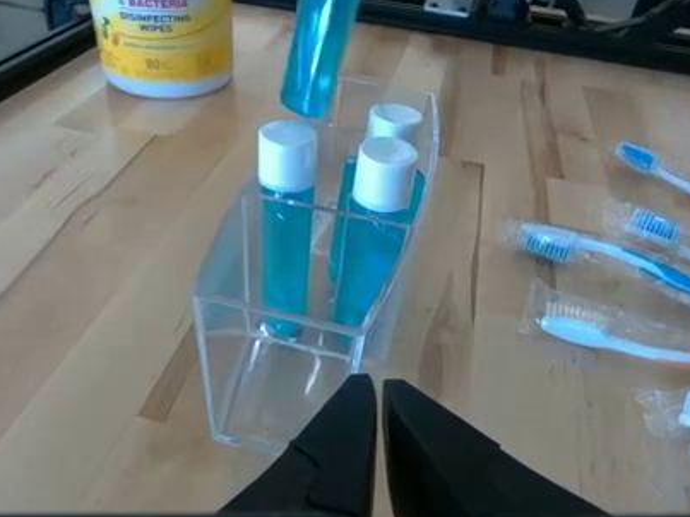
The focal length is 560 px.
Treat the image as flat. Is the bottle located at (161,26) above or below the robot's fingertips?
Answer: above
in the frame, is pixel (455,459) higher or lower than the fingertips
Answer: lower
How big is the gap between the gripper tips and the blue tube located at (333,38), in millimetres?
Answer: 145
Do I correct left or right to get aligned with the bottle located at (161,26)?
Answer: left
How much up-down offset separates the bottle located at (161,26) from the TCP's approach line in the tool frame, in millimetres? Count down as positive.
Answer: -107
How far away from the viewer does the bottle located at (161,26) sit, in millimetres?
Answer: 396
